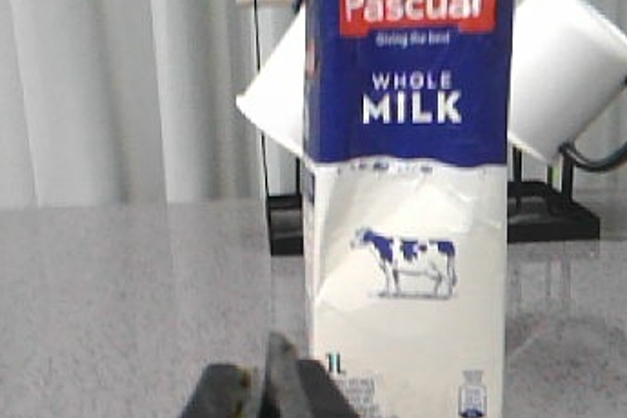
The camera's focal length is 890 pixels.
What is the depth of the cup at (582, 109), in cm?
56.2
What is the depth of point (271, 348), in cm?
12.9
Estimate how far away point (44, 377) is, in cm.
43.7
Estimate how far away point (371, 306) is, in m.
0.336
